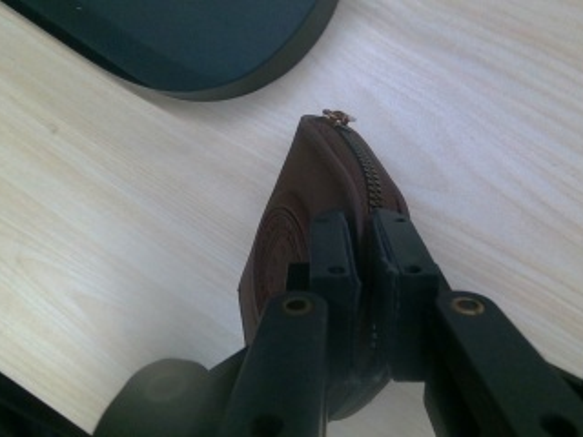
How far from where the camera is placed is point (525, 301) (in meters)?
0.195

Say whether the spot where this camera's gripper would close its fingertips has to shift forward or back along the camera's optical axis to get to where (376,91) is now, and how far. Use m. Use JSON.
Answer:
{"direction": "forward", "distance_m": 0.087}

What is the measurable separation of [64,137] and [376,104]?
17.6cm

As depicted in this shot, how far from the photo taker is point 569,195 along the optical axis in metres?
0.185

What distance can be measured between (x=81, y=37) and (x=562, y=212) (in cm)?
27.0

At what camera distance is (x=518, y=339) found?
0.200 feet

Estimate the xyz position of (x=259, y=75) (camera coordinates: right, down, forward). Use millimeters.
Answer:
(-15, -68, 189)

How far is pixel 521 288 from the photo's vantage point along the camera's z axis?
19.5 cm

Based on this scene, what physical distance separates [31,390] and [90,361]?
0.149 ft

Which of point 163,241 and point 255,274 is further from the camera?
point 163,241

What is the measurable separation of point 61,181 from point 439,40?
22.2cm

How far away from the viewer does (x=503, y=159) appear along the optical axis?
0.623ft

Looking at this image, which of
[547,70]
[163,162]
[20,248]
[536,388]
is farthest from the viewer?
[20,248]

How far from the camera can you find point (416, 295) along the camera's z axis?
0.079m

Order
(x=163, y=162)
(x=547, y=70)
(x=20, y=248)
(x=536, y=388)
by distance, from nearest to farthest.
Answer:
(x=536, y=388) < (x=547, y=70) < (x=163, y=162) < (x=20, y=248)

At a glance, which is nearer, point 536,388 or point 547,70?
point 536,388

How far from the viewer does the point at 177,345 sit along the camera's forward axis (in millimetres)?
235

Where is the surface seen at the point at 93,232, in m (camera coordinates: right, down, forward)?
(-0.114, 0.008, 0.238)

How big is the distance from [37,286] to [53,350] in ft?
0.132

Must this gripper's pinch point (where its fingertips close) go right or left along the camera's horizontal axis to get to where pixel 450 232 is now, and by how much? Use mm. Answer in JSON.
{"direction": "right", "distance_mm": 65}

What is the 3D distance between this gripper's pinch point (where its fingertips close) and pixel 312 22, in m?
0.119

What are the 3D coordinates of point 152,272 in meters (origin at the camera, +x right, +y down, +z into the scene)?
(-0.079, 0.031, 0.233)

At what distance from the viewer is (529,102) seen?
7.27 inches

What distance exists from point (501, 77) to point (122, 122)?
0.201 metres

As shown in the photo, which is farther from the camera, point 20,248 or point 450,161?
point 20,248

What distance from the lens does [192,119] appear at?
0.719 ft

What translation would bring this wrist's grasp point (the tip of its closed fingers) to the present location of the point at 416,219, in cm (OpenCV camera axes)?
(4.7, -0.6, 9.0)
